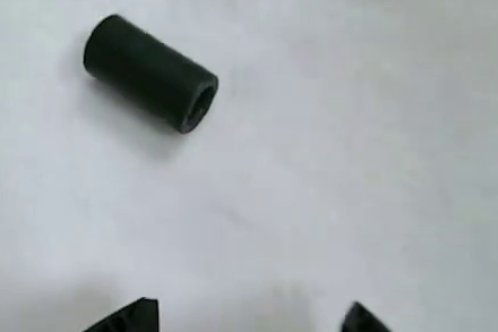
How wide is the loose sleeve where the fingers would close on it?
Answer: It measures about 0.015 m.
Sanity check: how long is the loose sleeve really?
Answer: It's about 0.037 m long.
